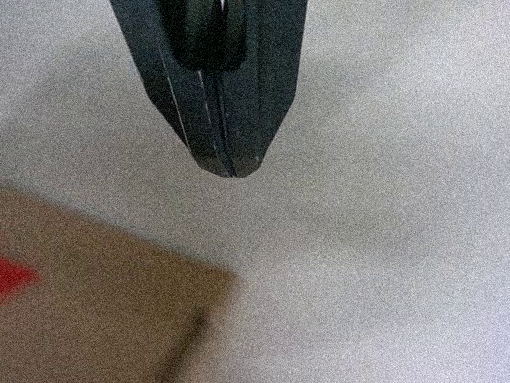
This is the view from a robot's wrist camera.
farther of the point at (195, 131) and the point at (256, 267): point at (256, 267)
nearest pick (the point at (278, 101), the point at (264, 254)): point at (278, 101)
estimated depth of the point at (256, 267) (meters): 0.112
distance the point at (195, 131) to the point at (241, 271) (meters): 0.061
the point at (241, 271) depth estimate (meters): 0.112
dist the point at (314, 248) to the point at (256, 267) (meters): 0.022
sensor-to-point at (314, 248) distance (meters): 0.108
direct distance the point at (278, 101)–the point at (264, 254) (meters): 0.061
